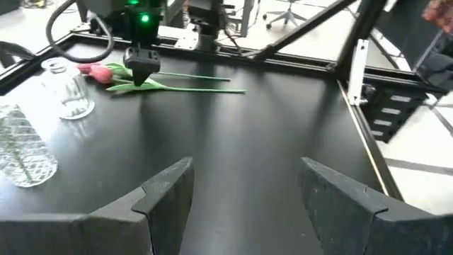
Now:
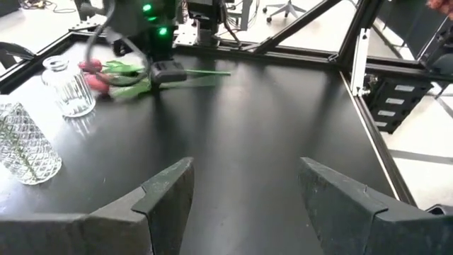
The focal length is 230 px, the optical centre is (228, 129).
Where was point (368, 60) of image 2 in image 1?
[366, 70]
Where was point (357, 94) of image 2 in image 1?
[354, 103]
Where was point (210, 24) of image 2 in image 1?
[211, 30]
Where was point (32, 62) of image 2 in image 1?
[32, 62]
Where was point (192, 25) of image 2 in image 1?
[193, 30]
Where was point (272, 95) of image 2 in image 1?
[271, 103]
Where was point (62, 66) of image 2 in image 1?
[61, 68]
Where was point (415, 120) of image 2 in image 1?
[410, 130]
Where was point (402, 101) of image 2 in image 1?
[398, 111]
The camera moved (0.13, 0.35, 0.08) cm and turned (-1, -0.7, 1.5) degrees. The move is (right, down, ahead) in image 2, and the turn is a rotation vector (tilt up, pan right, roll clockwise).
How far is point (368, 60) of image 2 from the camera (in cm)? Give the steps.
Match in image 1: (366, 70)
Lens distortion: small
With the camera's turn undone = (366, 70) rotated by (1, 0.7, -1.5) degrees = (369, 62)
Parallax in y = 62 - 60 = 2 px, too small to triangulate
Depth ≈ 61.5 cm
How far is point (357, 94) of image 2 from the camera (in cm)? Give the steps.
Match in image 1: (354, 103)
Lens distortion: small
With the camera's turn undone = (354, 103) rotated by (1, 0.7, -1.5) degrees = (357, 95)
Parallax in y = 95 - 94 = 1 px, too small to triangulate
Depth ≈ 51.8 cm
